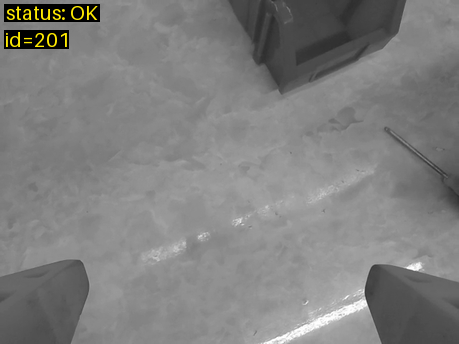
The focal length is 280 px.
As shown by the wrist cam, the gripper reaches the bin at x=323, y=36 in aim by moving up.
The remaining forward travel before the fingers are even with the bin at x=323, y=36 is 366 mm.
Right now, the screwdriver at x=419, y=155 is 374 mm from the gripper tips.
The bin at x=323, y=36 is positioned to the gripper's right.
